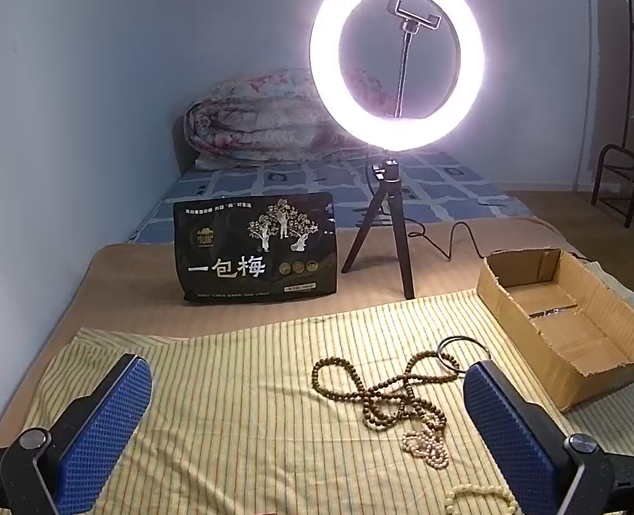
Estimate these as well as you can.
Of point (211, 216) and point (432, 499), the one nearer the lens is point (432, 499).
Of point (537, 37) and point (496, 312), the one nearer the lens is point (496, 312).
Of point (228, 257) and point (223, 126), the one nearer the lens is point (228, 257).
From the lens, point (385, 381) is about 41.0 centimetres away.
